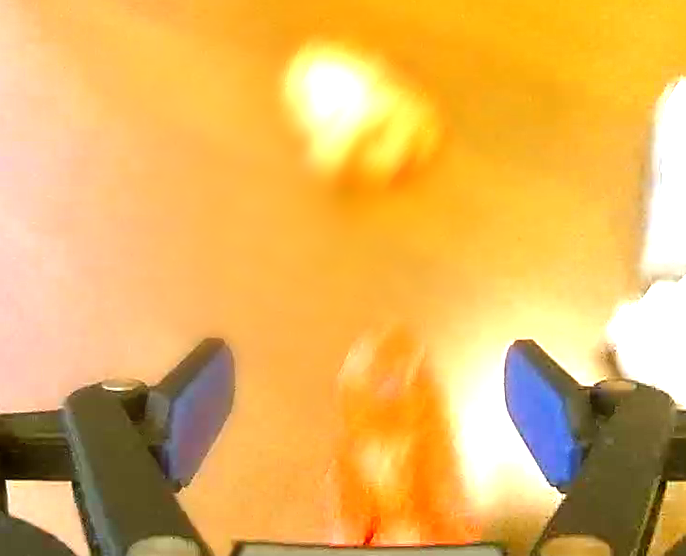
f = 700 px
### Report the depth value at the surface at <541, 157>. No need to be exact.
The camera is 29 centimeters from the surface at <541, 157>.

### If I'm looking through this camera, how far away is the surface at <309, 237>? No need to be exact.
Maybe 29 centimeters.

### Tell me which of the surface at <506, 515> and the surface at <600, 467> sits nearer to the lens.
Looks like the surface at <600, 467>.

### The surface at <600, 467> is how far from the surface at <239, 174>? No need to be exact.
Roughly 26 centimeters in a straight line.

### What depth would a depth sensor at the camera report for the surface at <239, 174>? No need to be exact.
Roughly 31 centimeters.

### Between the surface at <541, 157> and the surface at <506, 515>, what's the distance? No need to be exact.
Around 15 centimeters, point to point.

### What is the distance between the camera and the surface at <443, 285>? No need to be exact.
Somewhere near 27 centimeters.

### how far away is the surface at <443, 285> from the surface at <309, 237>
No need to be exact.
approx 6 centimeters

